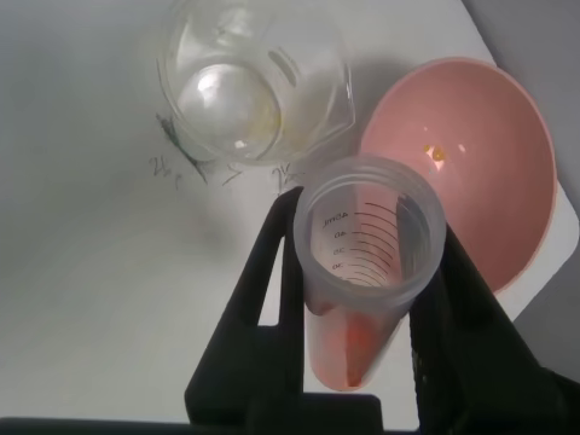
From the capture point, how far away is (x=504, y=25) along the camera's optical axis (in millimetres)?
295

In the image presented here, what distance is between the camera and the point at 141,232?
252 millimetres

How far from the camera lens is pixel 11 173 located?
0.233m

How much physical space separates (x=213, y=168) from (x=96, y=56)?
0.093 metres

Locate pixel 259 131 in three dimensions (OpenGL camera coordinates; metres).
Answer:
(-0.020, 0.058, -0.267)

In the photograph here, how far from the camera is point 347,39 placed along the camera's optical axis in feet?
0.929

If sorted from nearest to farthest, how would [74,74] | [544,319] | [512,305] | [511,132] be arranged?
[74,74], [511,132], [512,305], [544,319]

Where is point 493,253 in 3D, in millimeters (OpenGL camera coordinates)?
(140, -25, -259)

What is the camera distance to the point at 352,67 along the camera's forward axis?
28.5 centimetres

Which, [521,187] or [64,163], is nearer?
[64,163]

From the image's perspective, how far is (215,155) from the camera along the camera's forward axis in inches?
10.29

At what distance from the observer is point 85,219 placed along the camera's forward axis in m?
0.244

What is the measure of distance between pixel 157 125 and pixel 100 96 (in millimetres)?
35

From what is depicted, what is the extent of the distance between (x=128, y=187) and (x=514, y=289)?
32.7 centimetres

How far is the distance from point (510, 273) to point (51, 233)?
284 mm

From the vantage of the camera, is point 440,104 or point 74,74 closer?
point 74,74

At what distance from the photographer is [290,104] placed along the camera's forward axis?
0.273 metres
